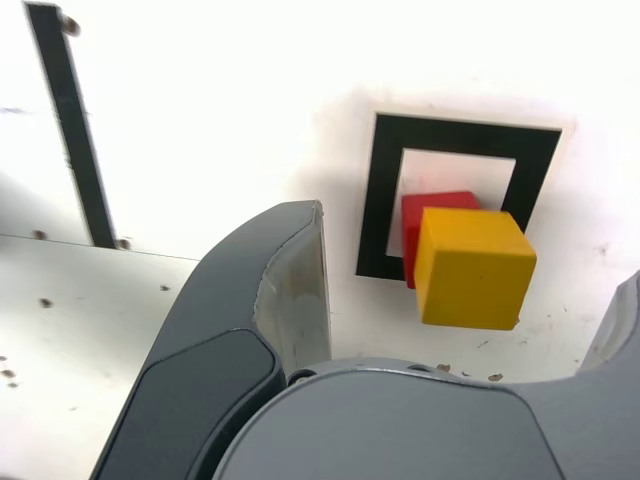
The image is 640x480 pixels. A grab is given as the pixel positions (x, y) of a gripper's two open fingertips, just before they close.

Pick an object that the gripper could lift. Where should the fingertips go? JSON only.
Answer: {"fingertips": [[385, 283], [551, 228]]}

